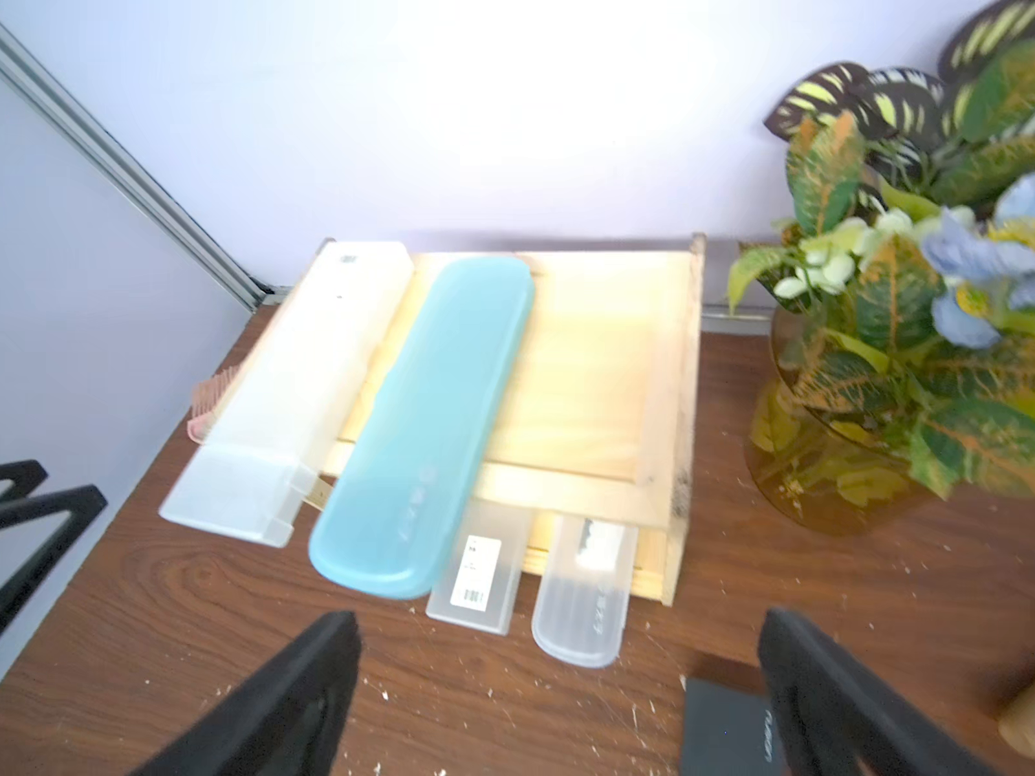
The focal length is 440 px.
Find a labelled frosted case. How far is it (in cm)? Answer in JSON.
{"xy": [584, 586], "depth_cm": 37.8}
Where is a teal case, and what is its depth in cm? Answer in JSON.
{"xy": [386, 529], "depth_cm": 22.4}
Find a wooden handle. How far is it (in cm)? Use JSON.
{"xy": [1033, 715], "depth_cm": 29.0}
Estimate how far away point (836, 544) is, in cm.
38.9
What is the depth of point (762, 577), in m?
0.389
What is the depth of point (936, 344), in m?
0.252
